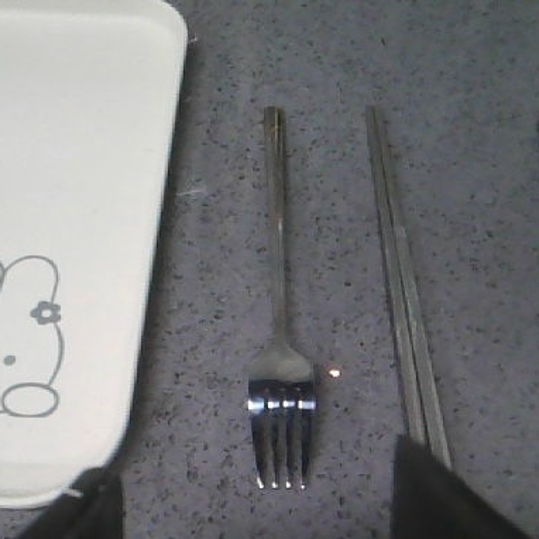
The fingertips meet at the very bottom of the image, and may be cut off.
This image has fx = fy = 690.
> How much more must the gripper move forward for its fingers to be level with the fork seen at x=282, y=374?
Around 13.6 centimetres
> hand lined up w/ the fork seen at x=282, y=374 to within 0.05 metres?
Yes
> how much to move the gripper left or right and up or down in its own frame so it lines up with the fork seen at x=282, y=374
0.9 centimetres to the right and 3.8 centimetres down
